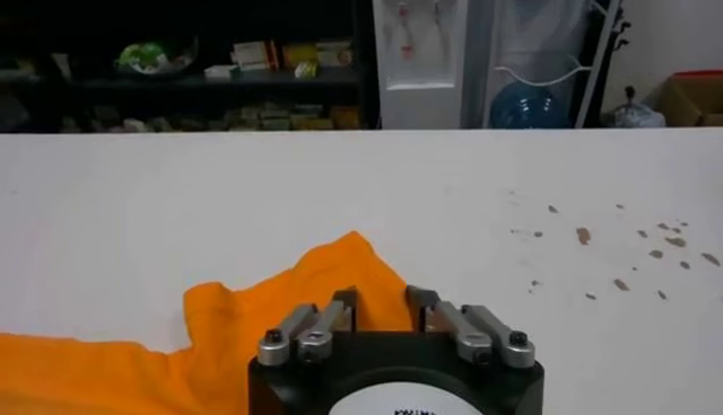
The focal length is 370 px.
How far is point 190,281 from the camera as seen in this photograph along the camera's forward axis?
0.257m

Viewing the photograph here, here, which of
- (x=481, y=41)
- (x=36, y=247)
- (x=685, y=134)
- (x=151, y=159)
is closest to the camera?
(x=36, y=247)

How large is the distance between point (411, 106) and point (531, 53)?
60.7 centimetres

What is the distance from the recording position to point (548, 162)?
0.324m

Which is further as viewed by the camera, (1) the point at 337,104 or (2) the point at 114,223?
(1) the point at 337,104

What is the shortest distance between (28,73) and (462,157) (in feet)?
8.026

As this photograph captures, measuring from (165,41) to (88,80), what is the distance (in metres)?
0.392

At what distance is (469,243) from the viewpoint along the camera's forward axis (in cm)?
26.0

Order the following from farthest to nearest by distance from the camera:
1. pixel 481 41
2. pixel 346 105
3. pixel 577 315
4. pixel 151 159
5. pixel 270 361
pixel 346 105
pixel 481 41
pixel 151 159
pixel 577 315
pixel 270 361

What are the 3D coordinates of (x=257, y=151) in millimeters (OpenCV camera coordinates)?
(-114, -60, 389)

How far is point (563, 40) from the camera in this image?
149.0cm

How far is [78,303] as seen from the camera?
25.1 cm

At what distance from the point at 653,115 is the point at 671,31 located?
1.125 feet

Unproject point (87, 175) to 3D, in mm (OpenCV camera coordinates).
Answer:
(-293, -35, 385)

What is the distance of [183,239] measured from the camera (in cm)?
29.2

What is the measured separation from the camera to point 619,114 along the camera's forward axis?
1445 millimetres

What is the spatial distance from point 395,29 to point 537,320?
1.223 m

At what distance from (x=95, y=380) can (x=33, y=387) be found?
3.5cm

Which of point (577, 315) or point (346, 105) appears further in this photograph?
point (346, 105)

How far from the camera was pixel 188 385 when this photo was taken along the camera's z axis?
0.644 feet

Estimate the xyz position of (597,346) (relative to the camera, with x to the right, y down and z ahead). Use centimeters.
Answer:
(12.2, 7.3, 19.4)

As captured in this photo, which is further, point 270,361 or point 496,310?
point 496,310

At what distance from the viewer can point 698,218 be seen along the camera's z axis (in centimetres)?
25.6
